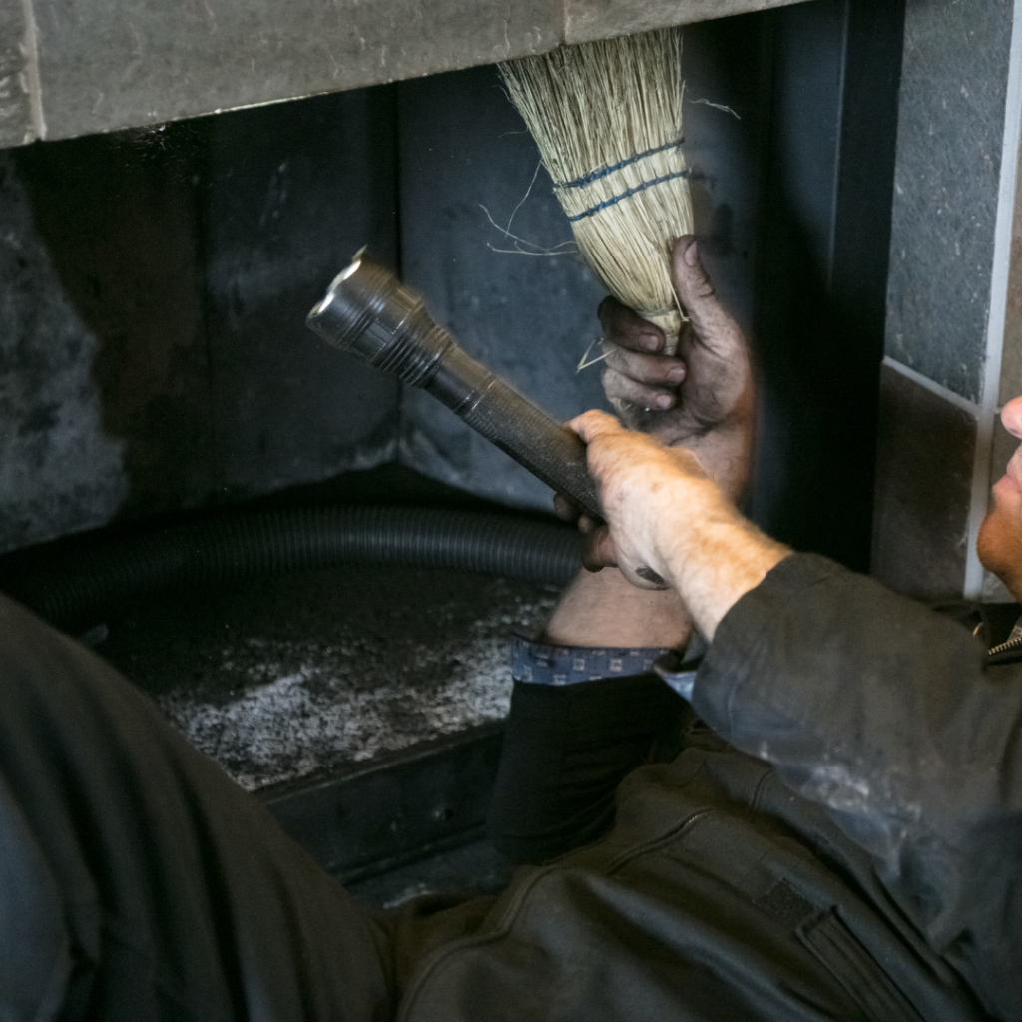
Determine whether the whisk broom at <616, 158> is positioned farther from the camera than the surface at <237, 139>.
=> No.
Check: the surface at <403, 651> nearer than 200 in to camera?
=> Yes.
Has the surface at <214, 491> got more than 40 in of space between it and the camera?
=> Yes.
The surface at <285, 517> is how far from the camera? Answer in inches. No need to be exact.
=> 76 in.
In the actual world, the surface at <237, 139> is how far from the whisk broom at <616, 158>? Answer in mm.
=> 395 mm.
